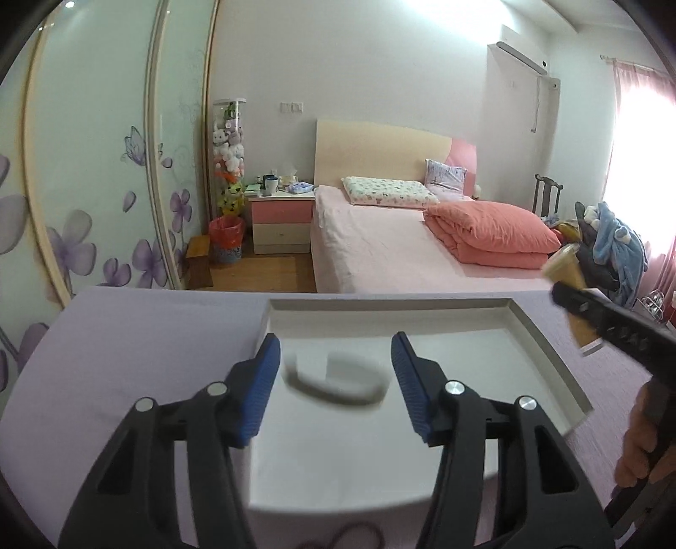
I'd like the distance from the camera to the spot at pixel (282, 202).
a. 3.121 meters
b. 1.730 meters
b
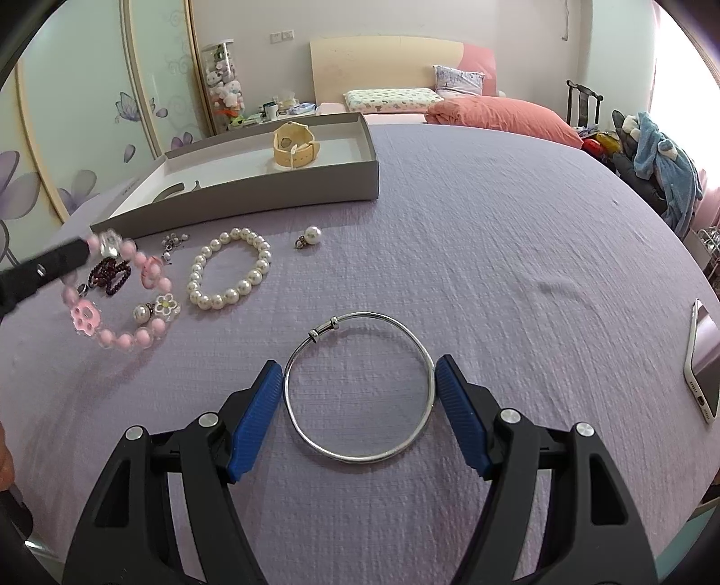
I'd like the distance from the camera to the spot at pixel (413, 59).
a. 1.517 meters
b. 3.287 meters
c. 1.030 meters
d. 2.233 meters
a
